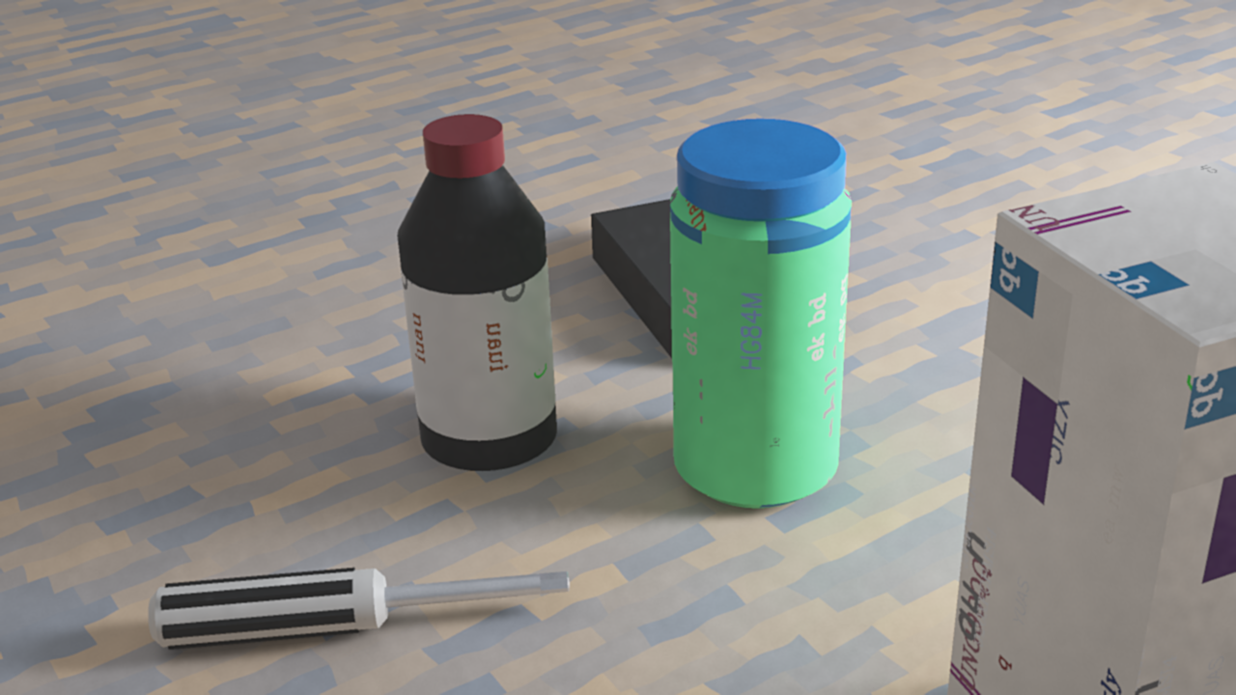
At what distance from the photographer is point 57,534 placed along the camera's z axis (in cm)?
59.6

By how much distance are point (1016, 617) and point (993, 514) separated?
3.0 cm

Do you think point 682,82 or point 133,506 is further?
point 682,82

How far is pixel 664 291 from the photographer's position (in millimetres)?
694

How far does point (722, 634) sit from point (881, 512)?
0.093 metres

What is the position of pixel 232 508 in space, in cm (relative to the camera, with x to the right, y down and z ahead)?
(-15.1, 6.3, 60.7)

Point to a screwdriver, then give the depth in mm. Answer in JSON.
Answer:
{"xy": [309, 603], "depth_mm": 528}

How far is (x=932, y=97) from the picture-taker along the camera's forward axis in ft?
3.120

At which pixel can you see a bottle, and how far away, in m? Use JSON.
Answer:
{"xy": [477, 303], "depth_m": 0.584}

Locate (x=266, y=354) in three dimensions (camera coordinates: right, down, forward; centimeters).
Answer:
(-16.0, 0.3, 70.8)

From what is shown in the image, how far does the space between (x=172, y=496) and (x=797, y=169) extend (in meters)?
0.279

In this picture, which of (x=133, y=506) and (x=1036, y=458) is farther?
(x=133, y=506)

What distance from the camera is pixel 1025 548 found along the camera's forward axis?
0.427 meters

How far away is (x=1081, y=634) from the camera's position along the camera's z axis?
1.348ft

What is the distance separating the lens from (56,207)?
85.3 cm

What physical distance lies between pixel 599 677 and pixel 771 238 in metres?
0.159

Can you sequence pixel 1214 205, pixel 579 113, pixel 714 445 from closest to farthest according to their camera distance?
1. pixel 1214 205
2. pixel 714 445
3. pixel 579 113

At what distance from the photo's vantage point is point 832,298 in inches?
21.88

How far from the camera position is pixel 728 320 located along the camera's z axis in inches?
21.67
